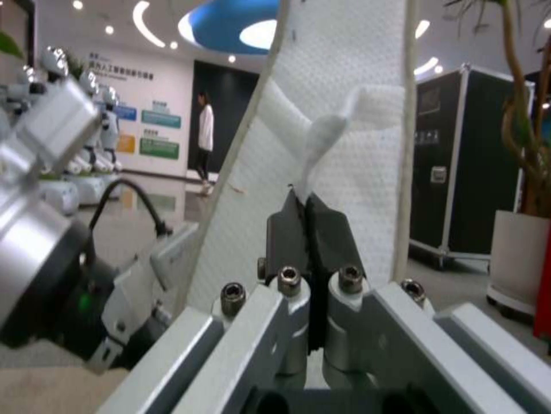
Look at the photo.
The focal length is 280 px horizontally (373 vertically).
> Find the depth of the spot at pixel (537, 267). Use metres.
About 1.502 metres.
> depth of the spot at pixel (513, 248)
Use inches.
About 62.7 inches.
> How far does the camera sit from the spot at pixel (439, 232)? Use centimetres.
About 236.1 centimetres.
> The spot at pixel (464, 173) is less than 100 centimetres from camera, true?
No.
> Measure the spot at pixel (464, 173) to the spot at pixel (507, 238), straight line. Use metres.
About 0.798 metres.
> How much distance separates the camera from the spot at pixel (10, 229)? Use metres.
About 0.137 metres.
